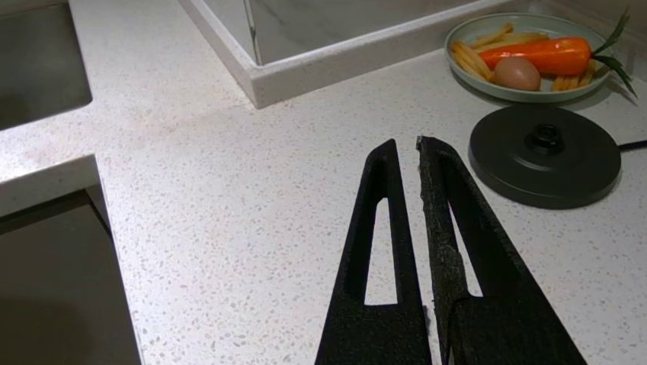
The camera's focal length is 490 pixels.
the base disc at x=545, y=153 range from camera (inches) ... 17.0
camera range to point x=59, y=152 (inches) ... 21.5
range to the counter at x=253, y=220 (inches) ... 17.3
